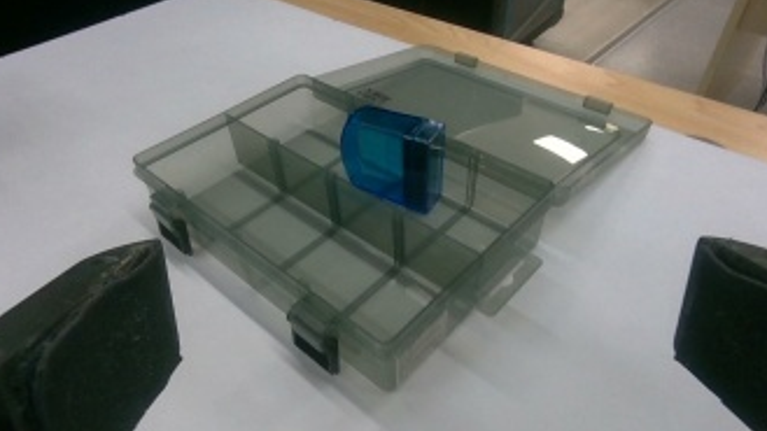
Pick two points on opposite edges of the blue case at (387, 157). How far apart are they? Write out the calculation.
True span ≈ 6.1 cm
Edges: (340, 148), (443, 169)
Span in pixels = √((443 - 340)² + (169 - 148)²) = 105 px
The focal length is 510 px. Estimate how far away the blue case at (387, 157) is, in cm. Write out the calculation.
Distance = focal length × true span / span in pixels = 510 × 6.1 / 105 = 29.6 cm
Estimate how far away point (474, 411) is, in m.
0.217
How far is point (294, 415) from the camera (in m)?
0.219
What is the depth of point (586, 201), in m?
0.308
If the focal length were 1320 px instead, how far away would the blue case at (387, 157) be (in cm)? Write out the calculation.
Distance = focal length × true span / span in pixels = 1320 × 6.1 / 105 = 76.7 cm
